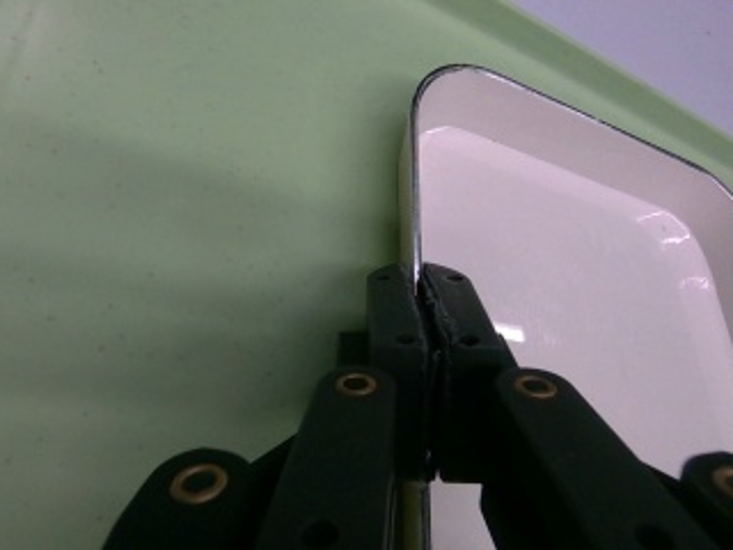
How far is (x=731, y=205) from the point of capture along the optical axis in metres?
0.195

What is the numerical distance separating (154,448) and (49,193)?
0.054 m

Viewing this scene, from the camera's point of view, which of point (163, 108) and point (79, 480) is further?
point (163, 108)

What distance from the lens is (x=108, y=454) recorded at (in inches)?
3.36

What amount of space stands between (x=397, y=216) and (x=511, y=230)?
44 mm

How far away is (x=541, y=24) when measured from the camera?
0.193 m

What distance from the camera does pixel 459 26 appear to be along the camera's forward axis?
7.27 inches

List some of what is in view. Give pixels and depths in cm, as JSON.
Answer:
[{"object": "dish", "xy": [598, 285], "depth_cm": 17.0}, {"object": "tray", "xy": [117, 230], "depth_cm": 10.1}]

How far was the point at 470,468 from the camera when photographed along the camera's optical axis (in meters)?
0.075

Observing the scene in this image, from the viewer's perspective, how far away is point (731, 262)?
196 millimetres

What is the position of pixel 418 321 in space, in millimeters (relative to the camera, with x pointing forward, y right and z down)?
(85, 9, 8)

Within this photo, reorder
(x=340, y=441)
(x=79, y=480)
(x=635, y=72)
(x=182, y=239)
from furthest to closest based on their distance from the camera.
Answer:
(x=635, y=72), (x=182, y=239), (x=79, y=480), (x=340, y=441)

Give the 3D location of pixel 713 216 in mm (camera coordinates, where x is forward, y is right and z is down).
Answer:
(199, 141, -24)

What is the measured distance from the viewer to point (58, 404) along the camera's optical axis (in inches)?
3.33

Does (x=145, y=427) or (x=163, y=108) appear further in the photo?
(x=163, y=108)

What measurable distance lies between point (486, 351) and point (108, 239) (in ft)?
0.250

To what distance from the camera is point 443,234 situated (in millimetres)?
140

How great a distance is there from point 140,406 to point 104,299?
0.072 feet
